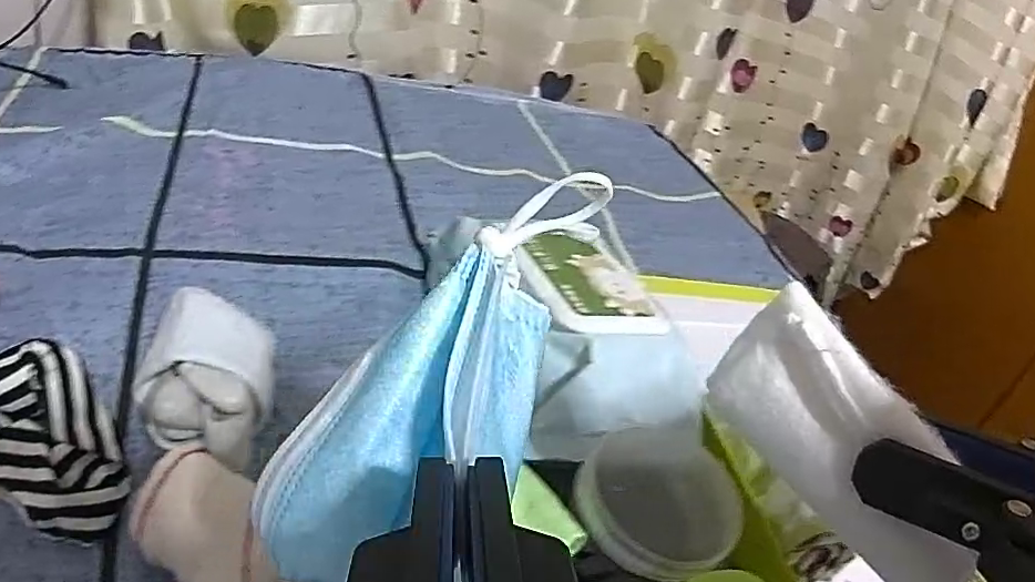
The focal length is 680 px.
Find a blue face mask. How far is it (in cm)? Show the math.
Pixel: (446, 384)
Opposite edges: (395, 329), (523, 450)
Size in the image = sqrt((523 - 395)**2 + (450 - 329)**2) = 176 px
Actual size ~ 3.8 cm
Depth = focal length * actual size / size in the image = 680 * 3.8 / 176 = 14.7 cm
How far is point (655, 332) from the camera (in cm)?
30.9
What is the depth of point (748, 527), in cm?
29.4
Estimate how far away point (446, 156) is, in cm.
54.7
